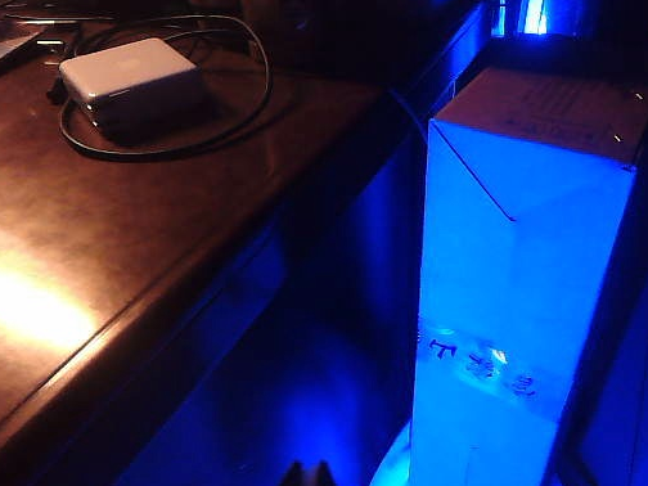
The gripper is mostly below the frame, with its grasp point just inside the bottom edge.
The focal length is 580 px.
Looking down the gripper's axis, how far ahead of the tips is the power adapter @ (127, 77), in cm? ~33.7 cm
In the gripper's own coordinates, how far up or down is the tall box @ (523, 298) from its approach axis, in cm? down by 14.3 cm
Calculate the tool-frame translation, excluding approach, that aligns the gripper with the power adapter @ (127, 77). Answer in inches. left by 6.3 in and down by 1.2 in
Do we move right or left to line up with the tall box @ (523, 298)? right
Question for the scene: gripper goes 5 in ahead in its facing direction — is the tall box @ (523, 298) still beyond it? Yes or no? yes
